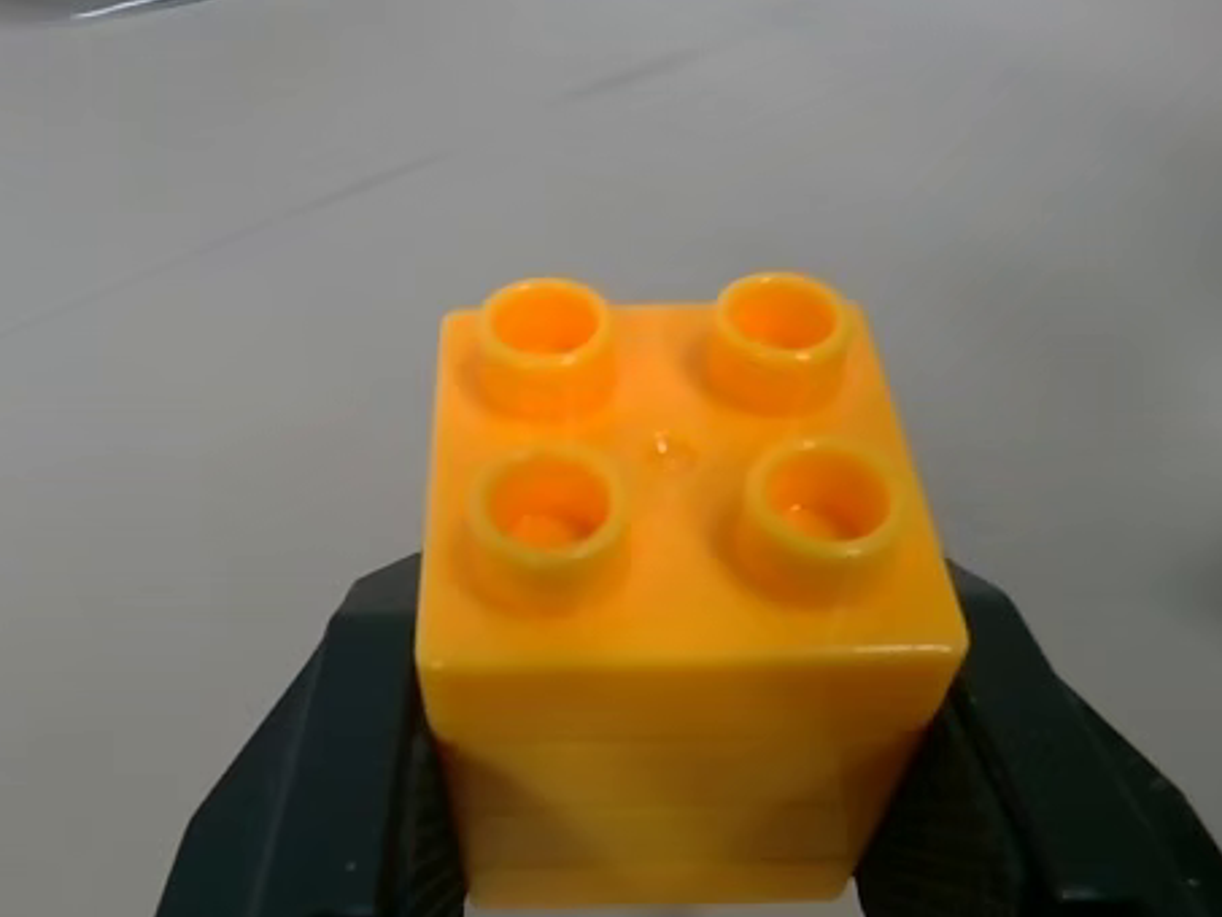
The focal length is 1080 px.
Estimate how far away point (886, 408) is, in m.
0.077
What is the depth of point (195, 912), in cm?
5.9
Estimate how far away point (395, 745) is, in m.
0.064
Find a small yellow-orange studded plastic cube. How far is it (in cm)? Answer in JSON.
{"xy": [691, 624], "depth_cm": 6.6}
